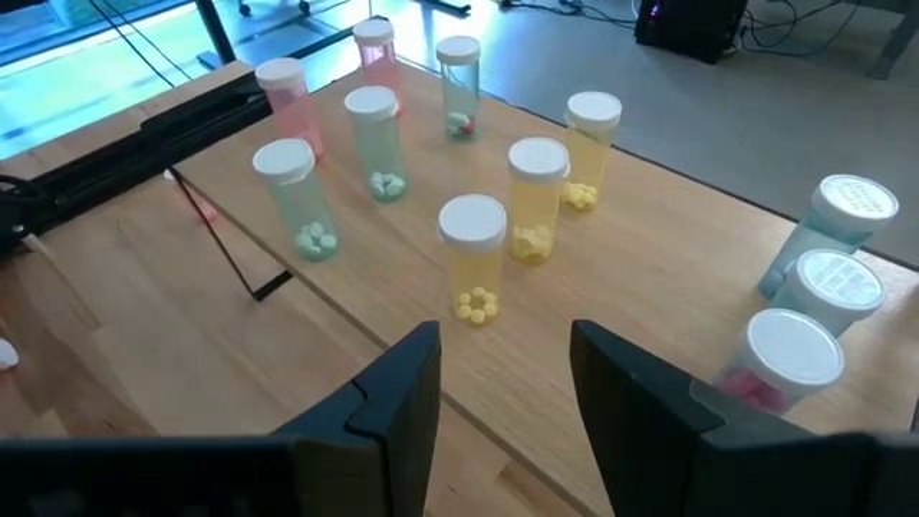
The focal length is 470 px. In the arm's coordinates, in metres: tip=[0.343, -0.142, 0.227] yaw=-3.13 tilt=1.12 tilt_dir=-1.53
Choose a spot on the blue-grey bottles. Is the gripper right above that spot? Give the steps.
Blue-grey bottles: at (833, 280)
Going straight down, the gripper lands at: (512, 473)
Offset right in the image ≈ 0.108 m
Offset up in the image ≈ 0.038 m
Image right, in the arm's axes = (cos(yaw), sin(yaw)) = (cos(-3.13), sin(-3.13)) = (-1.000, -0.012)
Image up, in the arm's axes = (-sin(yaw), cos(yaw)) = (0.012, -1.000)
Move = offset right * image right + offset up * image up = 0.108 * (-1.000, -0.012) + 0.038 * (0.012, -1.000) = (-0.108, -0.039) m
Target = tip + move = (0.343, -0.142) + (-0.108, -0.039) = (0.235, -0.181) m
Distance to move = sqrt((-0.108)^2 + (-0.039)^2) = 0.115 m
Lined up (within 0.02 m)? 0.115 >= 0.02, so no
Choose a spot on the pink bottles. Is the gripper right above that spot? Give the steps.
Pink bottles: at (282, 95)
Going straight down, the gripper lands at: (512, 473)
Offset right in the image ≈ -0.122 m
Offset up in the image ≈ 0.191 m
Image right, in the arm's axes = (cos(yaw), sin(yaw)) = (cos(-3.13), sin(-3.13)) = (-1.000, -0.012)
Image up, in the arm's axes = (-sin(yaw), cos(yaw)) = (0.012, -1.000)
Move = offset right * image right + offset up * image up = -0.122 * (-1.000, -0.012) + 0.191 * (0.012, -1.000) = (0.124, -0.190) m
Target = tip + move = (0.343, -0.142) + (0.124, -0.190) = (0.467, -0.332) m
Distance to move = sqrt(0.124^2 + (-0.190)^2) = 0.227 m
Lined up (within 0.02 m)? 0.227 >= 0.02, so no
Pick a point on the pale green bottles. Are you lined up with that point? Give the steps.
Pale green bottles: at (295, 198)
Going straight down, the gripper lands at: (512, 473)
Offset right in the image ≈ -0.096 m
Offset up in the image ≈ 0.109 m
Image right, in the arm's axes = (cos(yaw), sin(yaw)) = (cos(-3.13), sin(-3.13)) = (-1.000, -0.012)
Image up, in the arm's axes = (-sin(yaw), cos(yaw)) = (0.012, -1.000)
Move = offset right * image right + offset up * image up = -0.096 * (-1.000, -0.012) + 0.109 * (0.012, -1.000) = (0.097, -0.108) m
Target = tip + move = (0.343, -0.142) + (0.097, -0.108) = (0.440, -0.250) m
Distance to move = sqrt(0.097^2 + (-0.108)^2) = 0.145 m
Lined up (within 0.02 m)? 0.145 >= 0.02, so no
